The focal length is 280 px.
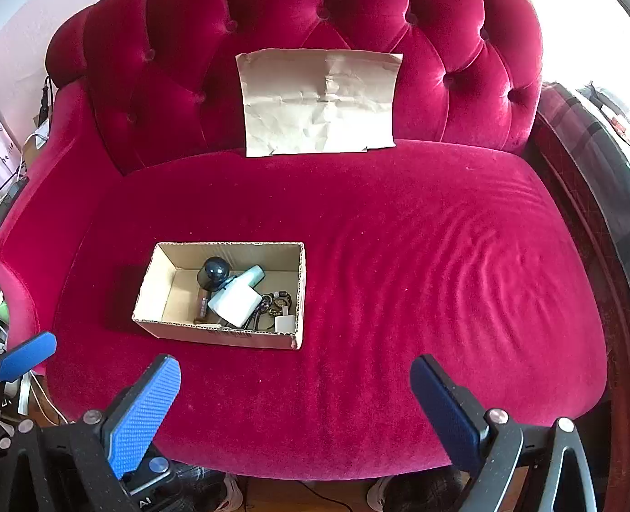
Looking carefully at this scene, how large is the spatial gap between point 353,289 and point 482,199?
322mm

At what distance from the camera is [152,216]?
0.480 metres

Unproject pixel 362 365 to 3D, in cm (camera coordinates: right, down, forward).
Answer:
(6.1, 13.5, 32.8)

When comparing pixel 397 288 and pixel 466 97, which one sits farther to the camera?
pixel 466 97

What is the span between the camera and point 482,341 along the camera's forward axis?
335 mm

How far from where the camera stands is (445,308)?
1.195 ft

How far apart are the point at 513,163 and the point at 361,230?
1.538ft

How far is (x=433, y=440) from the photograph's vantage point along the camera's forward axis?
0.912 ft

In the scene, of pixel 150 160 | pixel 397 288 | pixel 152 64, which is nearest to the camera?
pixel 397 288

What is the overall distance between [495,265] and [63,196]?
853 millimetres

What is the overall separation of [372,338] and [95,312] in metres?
0.450

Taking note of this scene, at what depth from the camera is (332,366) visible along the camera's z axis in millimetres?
329

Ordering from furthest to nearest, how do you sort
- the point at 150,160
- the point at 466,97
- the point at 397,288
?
the point at 150,160 > the point at 466,97 > the point at 397,288

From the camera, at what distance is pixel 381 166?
1.685 ft

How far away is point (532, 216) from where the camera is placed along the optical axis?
1.472ft

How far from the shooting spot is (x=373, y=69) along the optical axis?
0.452 metres

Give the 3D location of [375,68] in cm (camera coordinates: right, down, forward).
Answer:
(12.1, -36.4, 44.8)

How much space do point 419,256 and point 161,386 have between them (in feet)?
1.276

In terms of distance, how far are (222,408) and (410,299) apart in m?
0.290

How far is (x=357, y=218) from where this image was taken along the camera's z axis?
17.63 inches

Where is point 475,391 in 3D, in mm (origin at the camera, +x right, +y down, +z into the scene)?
(219, 176, 299)

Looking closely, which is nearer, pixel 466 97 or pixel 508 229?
pixel 508 229
